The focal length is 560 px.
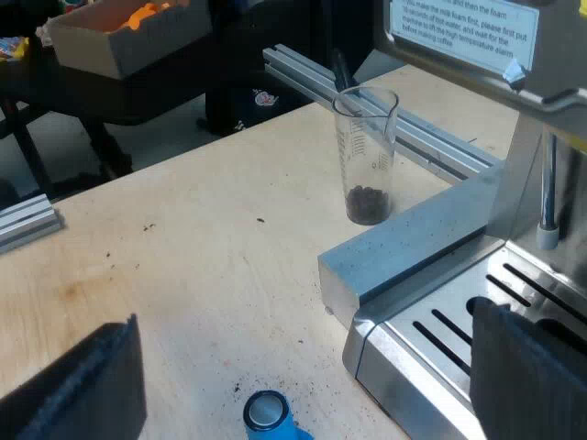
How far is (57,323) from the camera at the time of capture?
0.450 m

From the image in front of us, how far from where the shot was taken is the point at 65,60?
1.025m

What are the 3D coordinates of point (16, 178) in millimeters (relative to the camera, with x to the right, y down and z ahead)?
(-997, -181, 1981)

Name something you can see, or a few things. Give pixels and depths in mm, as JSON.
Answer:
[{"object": "long rail", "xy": [441, 151], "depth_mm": 529}, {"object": "dark coffee beans", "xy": [368, 204], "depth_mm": 485}, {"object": "short rail", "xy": [27, 225], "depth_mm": 529}]

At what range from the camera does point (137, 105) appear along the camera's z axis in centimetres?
89.0

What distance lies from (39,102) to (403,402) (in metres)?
0.848

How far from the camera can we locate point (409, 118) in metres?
0.578

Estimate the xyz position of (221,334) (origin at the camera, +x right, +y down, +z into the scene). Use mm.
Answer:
(-60, 79, 423)

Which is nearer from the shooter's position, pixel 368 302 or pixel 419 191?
pixel 368 302

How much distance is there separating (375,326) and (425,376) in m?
0.043

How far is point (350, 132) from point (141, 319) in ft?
0.723

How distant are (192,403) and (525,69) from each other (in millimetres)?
298

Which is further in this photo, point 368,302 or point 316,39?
point 316,39

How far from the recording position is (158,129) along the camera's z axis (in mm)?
2155

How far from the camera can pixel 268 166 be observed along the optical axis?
589 millimetres

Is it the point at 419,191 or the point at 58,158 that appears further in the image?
the point at 58,158

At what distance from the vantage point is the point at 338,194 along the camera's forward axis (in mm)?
540

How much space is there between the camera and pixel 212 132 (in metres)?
2.088
